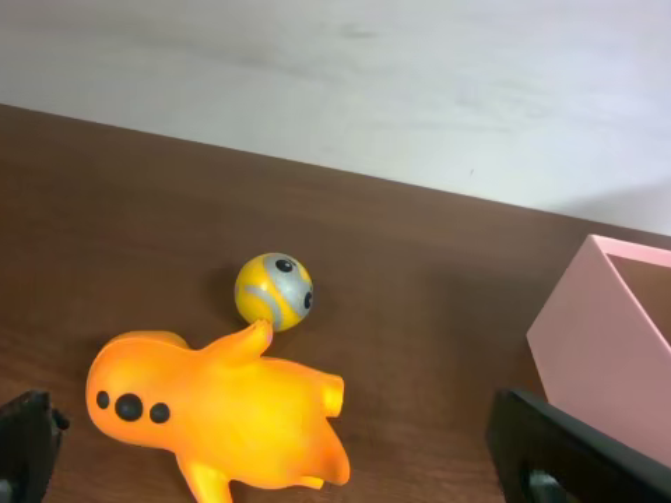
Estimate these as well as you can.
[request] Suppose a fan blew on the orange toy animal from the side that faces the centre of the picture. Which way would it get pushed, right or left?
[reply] Left
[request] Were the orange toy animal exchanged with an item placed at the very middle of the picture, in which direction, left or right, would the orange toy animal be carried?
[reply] Right
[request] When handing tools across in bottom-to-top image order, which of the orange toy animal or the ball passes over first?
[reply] The orange toy animal
